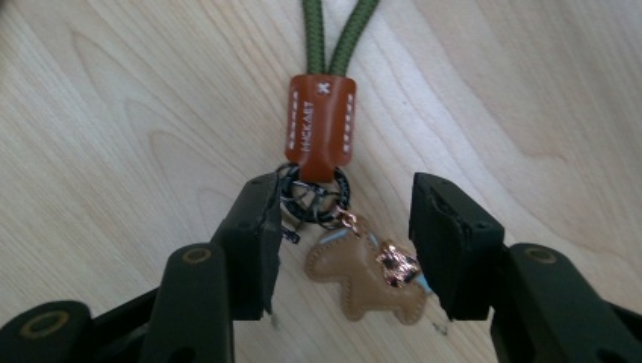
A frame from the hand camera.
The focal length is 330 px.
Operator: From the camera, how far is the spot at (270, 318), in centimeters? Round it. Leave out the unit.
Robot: 15
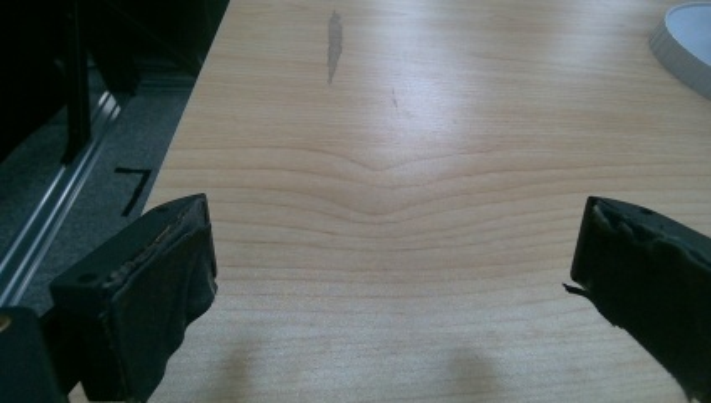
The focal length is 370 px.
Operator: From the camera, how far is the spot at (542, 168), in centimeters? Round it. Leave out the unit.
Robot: 17
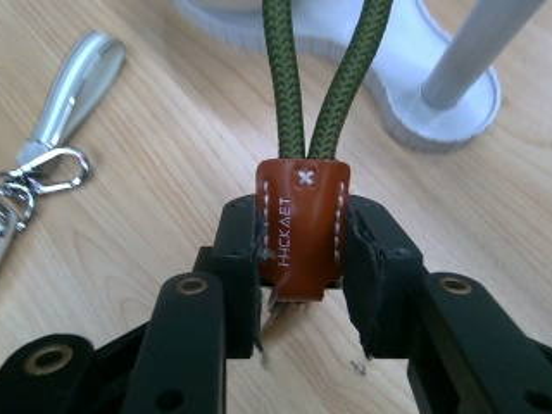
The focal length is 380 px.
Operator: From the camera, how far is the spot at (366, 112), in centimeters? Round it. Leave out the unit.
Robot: 21
